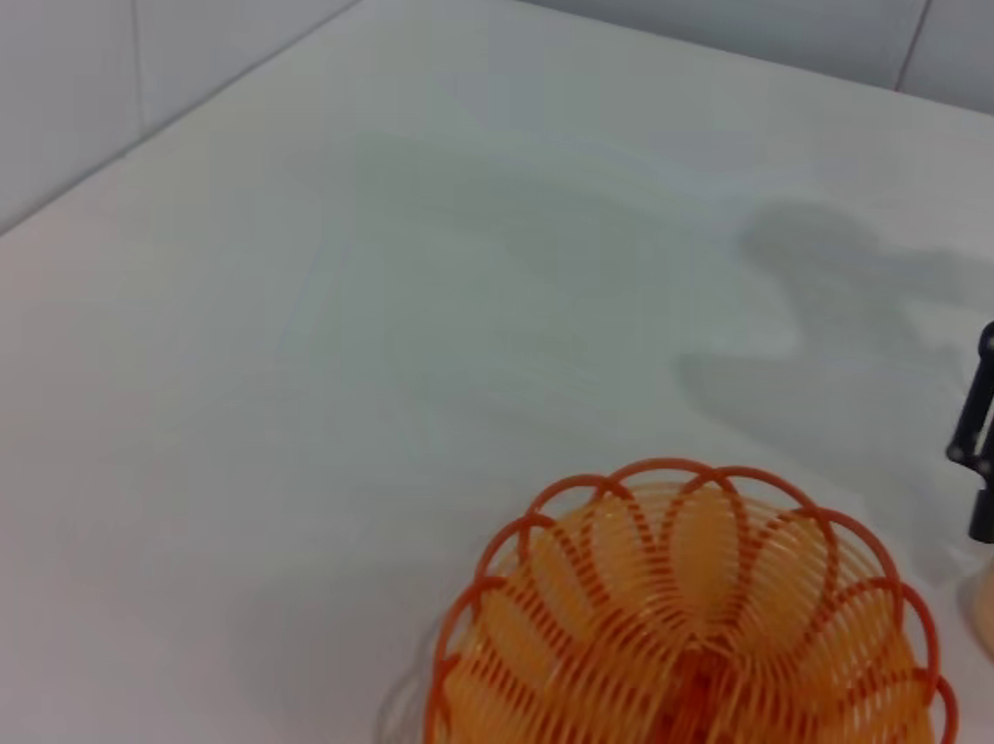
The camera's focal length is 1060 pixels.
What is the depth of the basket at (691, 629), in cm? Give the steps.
Real size ≈ 14.2 cm
Edges: (456, 601), (923, 601)
Apparent size = 923 − 456 = 467 px
Depth = focal length × real size ÷ apparent size = 1060 × 14.2 ÷ 467 = 32.2 cm
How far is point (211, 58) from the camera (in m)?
0.603
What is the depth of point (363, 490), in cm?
39.0
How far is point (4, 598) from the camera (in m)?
0.332
